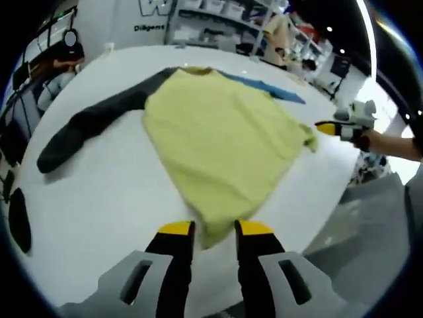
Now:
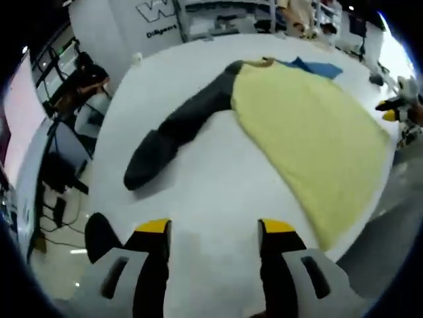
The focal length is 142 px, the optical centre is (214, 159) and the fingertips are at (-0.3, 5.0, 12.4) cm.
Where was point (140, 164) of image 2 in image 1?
[53, 150]
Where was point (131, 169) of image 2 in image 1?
[44, 154]
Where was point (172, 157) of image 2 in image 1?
[78, 148]
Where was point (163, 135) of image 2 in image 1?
[74, 126]
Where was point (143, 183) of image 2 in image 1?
[53, 168]
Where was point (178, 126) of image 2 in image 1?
[89, 119]
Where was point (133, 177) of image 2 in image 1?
[43, 161]
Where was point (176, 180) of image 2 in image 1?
[77, 170]
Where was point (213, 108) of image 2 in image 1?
[128, 107]
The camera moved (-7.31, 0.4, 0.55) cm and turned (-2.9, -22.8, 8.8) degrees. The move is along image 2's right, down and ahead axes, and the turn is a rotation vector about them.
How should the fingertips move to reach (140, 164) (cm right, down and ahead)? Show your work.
Match in image 1: (53, 150)
Lens distortion: too large to triangulate
Depth by eye ≈ 16.3 cm
Right of the camera ≈ -9.4 cm
Down from the camera ≈ 0.6 cm
From the fingertips = (right, down, depth) - fingertips = (-9.4, 0.6, 16.3) - (-0.3, 5.0, 12.4) = (-9.1, -4.4, 3.9) cm
Is that point where the fingertips would close? no
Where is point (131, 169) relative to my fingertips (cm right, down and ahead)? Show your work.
Match in image 1: (44, 154)
Lens distortion: too large to triangulate
Depth by eye ≈ 16.0 cm
Right of the camera ≈ -10.8 cm
Down from the camera ≈ 1.3 cm
From the fingertips = (right, down, depth) - fingertips = (-10.8, 1.3, 16.0) - (-0.3, 5.0, 12.4) = (-10.5, -3.7, 3.6) cm
Is that point where the fingertips would close? no
